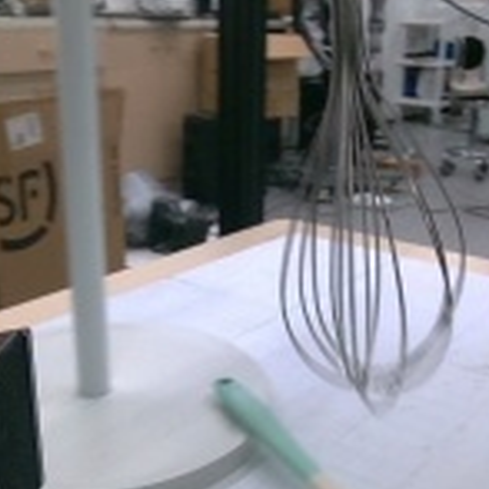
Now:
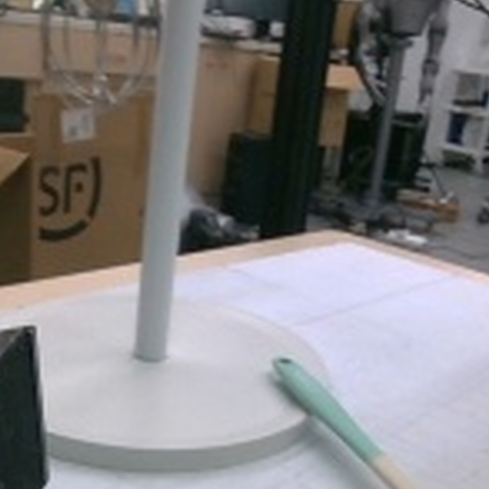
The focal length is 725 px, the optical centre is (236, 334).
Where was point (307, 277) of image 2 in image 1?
[253, 279]
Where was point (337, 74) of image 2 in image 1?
[281, 44]
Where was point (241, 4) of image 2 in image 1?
out of view
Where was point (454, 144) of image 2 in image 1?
[410, 98]
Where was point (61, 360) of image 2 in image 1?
hidden
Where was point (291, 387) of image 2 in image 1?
[232, 409]
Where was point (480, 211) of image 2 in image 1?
[442, 163]
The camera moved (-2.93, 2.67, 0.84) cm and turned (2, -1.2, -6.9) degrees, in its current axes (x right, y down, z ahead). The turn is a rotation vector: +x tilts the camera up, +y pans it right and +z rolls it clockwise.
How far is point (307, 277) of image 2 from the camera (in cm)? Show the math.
Same point in image 1: (253, 279)
Lens distortion: small
Corrected for the turn = (253, 279) rotated by (-2, 1.2, 6.9) degrees = (273, 308)
Disparity in x = 273 - 307 = -34 px
Pixels from centre = 273 - 236 = 37 px
Depth = (focal length * move right - pixels from centre * move ahead) / disparity = (725 * (-2.93) - 37 * 0.84) / (-34) = (-2124.25 - 31.08) / (-34) = -2155.33 / (-34) = 63.4 cm
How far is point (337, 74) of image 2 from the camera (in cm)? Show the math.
Same point in image 1: (281, 44)
Lens distortion: small
Corrected for the turn = (281, 44) rotated by (-2, 1.2, 6.9) degrees = (328, 81)
Disparity in x = 328 - 337 = -9 px, too small to triangulate
Depth: about 336.2 cm
